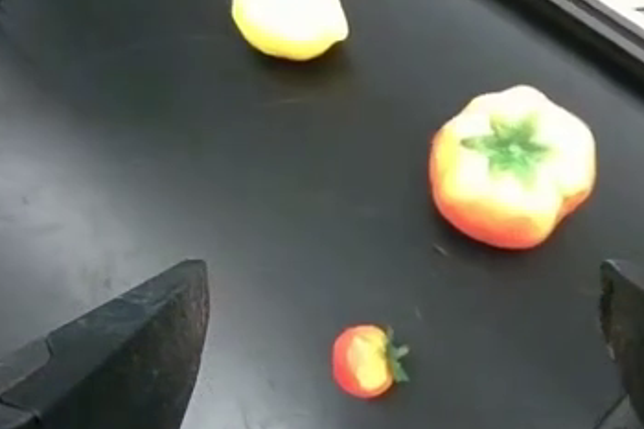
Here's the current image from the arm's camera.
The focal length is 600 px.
Would it be wrong to say the orange-red ribbed plastic tomato at (x=514, y=166) is in the left half of the picture?
yes
Which side of the small red tomato at (x=365, y=361) is the midpoint between the orange-red ribbed plastic tomato at (x=514, y=166) and the small red tomato at (x=365, y=361), left or right?
right
If a horizontal line sweeps down the photo from its top edge, which would it touch first, the orange-red ribbed plastic tomato at (x=514, y=166) or the small red tomato at (x=365, y=361)?
the orange-red ribbed plastic tomato
If the photo were read like a map with north at the top, which of the orange-red ribbed plastic tomato at (x=514, y=166) or the small red tomato at (x=365, y=361) would be further south?
the small red tomato
